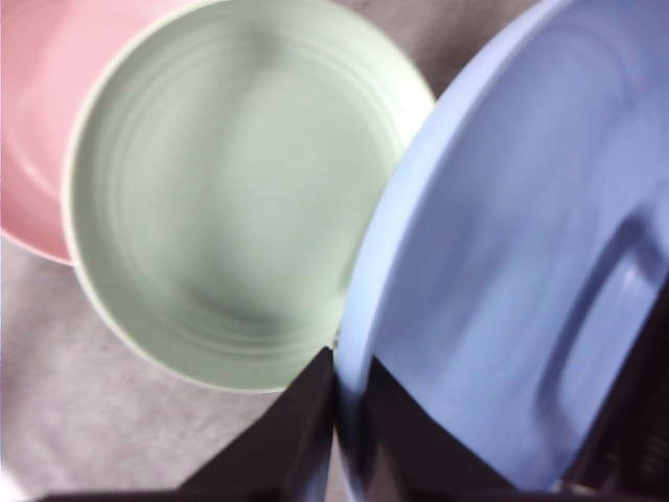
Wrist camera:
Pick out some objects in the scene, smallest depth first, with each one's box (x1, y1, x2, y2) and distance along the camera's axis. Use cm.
- green bowl: [64, 0, 433, 391], 24.8 cm
- pink bowl: [1, 0, 189, 264], 31.7 cm

